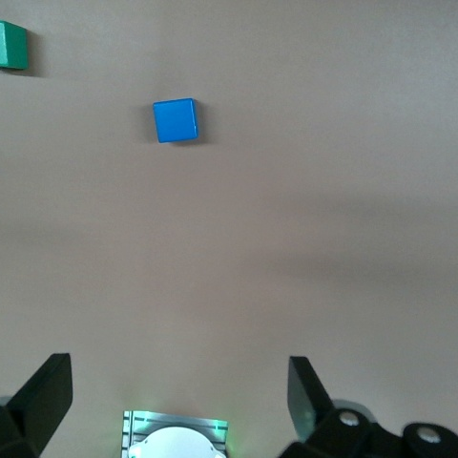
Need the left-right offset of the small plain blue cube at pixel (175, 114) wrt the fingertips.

2.8 cm left

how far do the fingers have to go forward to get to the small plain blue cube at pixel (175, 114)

around 31.8 cm

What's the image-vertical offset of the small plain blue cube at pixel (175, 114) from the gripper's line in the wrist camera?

16.8 cm up

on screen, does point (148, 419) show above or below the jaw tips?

below

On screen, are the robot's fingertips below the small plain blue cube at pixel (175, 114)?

yes

